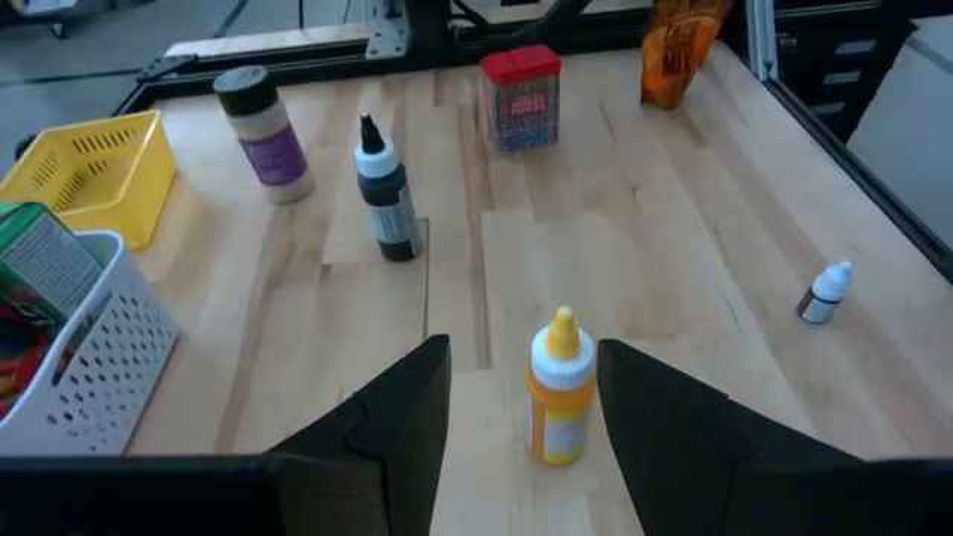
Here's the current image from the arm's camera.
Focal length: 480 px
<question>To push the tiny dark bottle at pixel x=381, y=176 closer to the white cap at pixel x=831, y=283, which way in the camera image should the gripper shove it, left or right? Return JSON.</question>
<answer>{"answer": "right"}</answer>
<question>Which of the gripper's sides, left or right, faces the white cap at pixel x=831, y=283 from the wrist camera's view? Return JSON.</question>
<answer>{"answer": "right"}</answer>
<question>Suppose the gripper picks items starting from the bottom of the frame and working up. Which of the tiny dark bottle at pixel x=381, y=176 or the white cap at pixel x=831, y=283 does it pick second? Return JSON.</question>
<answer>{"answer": "the tiny dark bottle"}</answer>
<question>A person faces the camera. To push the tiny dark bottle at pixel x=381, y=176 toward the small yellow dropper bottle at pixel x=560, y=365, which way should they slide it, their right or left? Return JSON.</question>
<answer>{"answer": "left"}</answer>
